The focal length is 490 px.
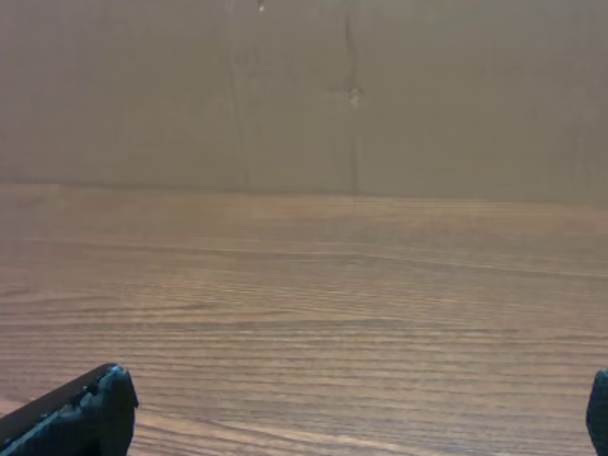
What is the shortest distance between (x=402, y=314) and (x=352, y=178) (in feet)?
0.867

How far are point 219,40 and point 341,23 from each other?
151 millimetres

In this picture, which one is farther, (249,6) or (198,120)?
(198,120)

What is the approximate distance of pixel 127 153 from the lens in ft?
2.325

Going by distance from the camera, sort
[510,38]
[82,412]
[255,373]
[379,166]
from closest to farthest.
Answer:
[82,412]
[255,373]
[510,38]
[379,166]

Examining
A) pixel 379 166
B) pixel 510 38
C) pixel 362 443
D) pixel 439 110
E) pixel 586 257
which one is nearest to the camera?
pixel 362 443

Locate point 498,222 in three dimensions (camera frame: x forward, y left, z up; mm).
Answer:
(543, -225, 6)

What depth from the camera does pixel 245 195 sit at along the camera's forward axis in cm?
67.2

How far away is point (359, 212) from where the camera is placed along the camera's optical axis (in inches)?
23.58

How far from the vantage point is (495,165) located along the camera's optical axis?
57.6cm

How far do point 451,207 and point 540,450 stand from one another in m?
0.346

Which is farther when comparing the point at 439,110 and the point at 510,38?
the point at 439,110

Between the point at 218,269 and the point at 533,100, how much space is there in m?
0.395

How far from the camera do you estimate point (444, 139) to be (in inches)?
22.79

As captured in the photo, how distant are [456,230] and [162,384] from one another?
33.6 cm

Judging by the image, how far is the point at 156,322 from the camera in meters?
0.438

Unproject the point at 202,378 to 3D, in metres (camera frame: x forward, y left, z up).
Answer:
(0.371, 0.072, -0.109)

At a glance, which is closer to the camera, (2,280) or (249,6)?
(2,280)

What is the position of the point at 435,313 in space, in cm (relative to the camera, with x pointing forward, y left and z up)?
(40.8, -11.2, -7.2)

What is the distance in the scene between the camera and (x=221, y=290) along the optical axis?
472 millimetres

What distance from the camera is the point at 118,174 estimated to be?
2.395 feet

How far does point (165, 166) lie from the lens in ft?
2.302

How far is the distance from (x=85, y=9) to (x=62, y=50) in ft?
0.219
